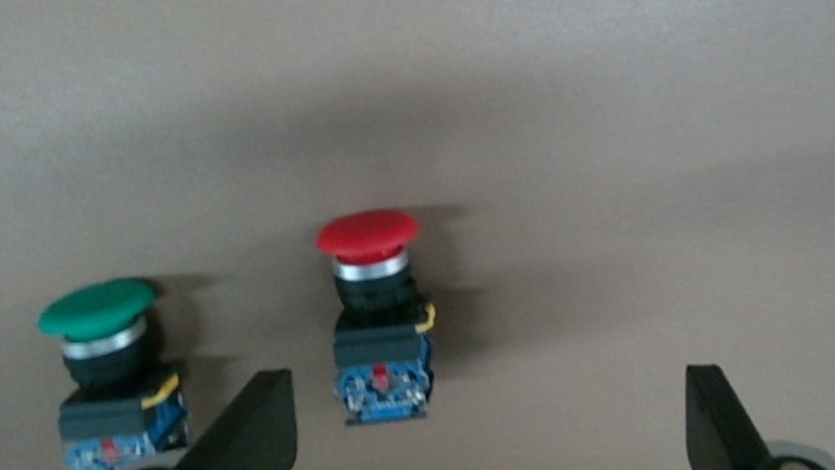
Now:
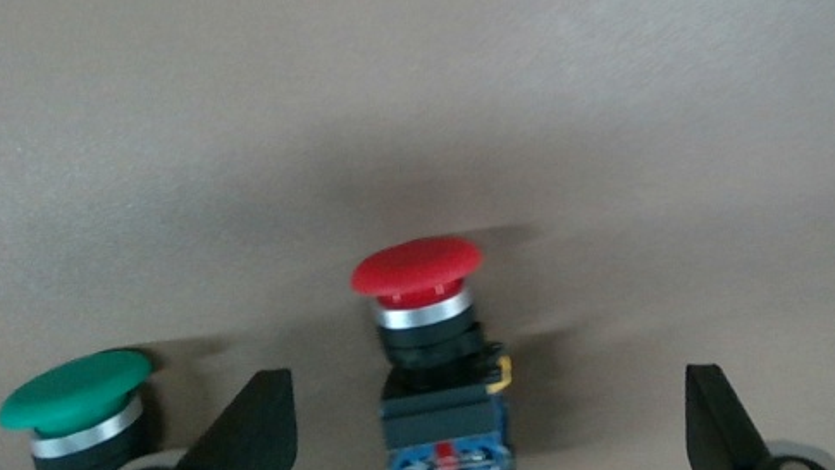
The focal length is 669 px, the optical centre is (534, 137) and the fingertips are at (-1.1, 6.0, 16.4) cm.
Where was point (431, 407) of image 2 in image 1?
[371, 339]
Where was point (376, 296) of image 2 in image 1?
[334, 255]
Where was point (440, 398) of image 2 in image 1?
[379, 333]
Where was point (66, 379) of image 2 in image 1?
[89, 300]
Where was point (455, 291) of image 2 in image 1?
[396, 254]
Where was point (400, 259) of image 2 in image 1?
[355, 226]
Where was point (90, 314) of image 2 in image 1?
[106, 247]
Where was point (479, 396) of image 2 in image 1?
[409, 333]
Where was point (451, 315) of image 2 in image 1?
[392, 273]
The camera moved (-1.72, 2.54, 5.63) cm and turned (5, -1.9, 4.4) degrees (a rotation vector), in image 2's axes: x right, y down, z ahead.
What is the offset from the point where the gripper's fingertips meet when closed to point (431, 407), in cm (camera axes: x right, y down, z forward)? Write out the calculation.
Match in image 1: (371, 339)
Lens distortion: small
Corrected for the turn = (371, 339) rotated by (-5, 1.9, -4.4) degrees = (408, 414)
Parallax in x = 408 - 431 = -23 px
Pixels from centre = 408 - 534 = -126 px
Depth = (focal length · move right - pixels from centre · move ahead) / parallax = (669 · (-1.72) - (-126) · 5.63) / (-23) = (-1150.68 - (-709.38)) / (-23) = -441.3 / (-23) = 19.2 cm
Right of the camera = (x - centre x) · depth / focal length = (431 - 534) · 19.2 / 669 = -3.0 cm
Down from the camera = (y - centre y) · depth / focal length = (407 - 137) · 19.2 / 669 = 7.7 cm
Offset = (right, down, depth) - fingertips = (-3.0, 7.7, 19.2) - (-1.1, 6.0, 16.4) = (-1.9, 1.7, 2.8) cm
Between the fingers? no
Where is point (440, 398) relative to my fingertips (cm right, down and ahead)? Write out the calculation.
Match in image 1: (379, 333)
Lens distortion: small
Corrected for the turn = (379, 333) rotated by (-5, 1.9, -4.4) degrees = (416, 407)
Parallax in x = 416 - 440 = -24 px
Pixels from centre = 416 - 534 = -118 px
Depth = (focal length · move right - pixels from centre · move ahead) / parallax = (669 · (-1.72) - (-118) · 5.63) / (-24) = (-1150.68 - (-664.34)) / (-24) = -486.34 / (-24) = 20.3 cm
Right of the camera = (x - centre x) · depth / focal length = (440 - 534) · 20.3 / 669 = -2.9 cm
Down from the camera = (y - centre y) · depth / focal length = (398 - 137) · 20.3 / 669 = 7.9 cm
Offset = (right, down, depth) - fingertips = (-2.9, 7.9, 20.3) - (-1.1, 6.0, 16.4) = (-1.8, 1.9, 3.9) cm
Between the fingers? no
